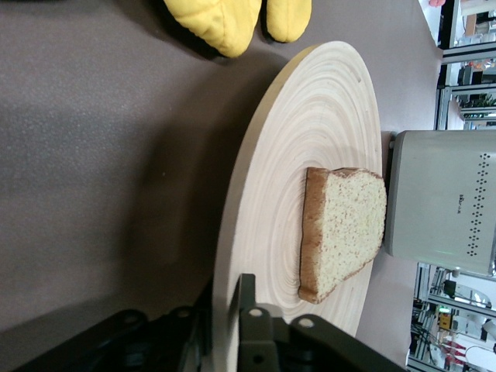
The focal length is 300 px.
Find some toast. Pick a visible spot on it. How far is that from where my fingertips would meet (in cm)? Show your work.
Where the fingertips would meet: pixel (231, 302), depth ≈ 16.4 cm
Toast: pixel (345, 225), depth ≈ 28.0 cm
Ahead = object depth − fingertip depth = 28.0 − 16.4 = 11.6 cm
Right of the fingertips ≈ 9.9 cm
Down from the fingertips ≈ -2.8 cm
Straight-line distance = √(ahead² + right² + down²) = √(11.6² + 9.9² + (-2.8)²) = 15.5 cm
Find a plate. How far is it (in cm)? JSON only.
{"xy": [310, 116], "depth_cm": 22.7}
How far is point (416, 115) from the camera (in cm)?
77.0
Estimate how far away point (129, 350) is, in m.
0.105
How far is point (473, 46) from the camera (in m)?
0.977
